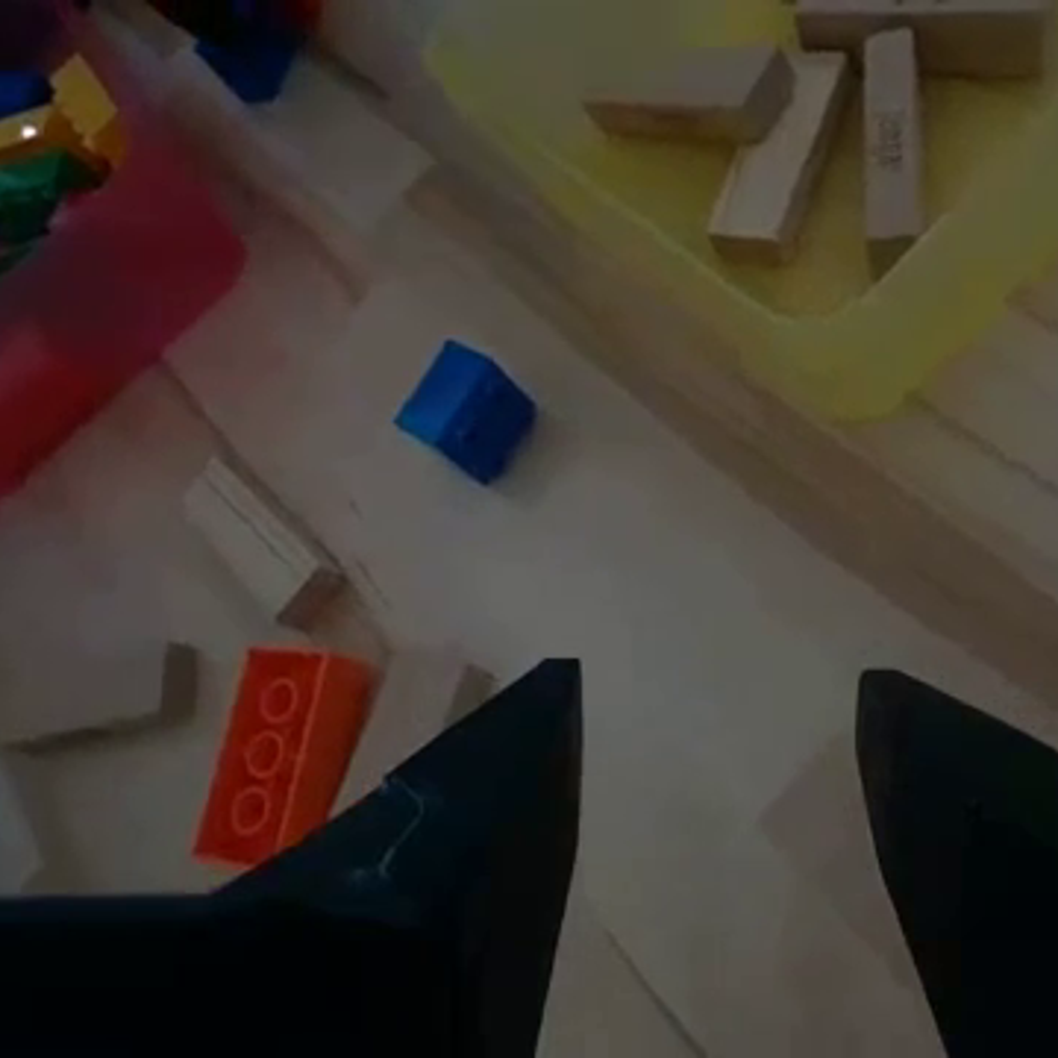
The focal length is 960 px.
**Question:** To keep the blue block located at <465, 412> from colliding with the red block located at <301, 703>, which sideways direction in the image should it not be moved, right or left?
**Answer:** Left

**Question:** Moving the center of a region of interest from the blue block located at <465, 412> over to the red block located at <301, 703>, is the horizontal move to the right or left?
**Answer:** Left

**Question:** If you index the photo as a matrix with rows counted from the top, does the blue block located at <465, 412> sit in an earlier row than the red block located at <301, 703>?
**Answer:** Yes

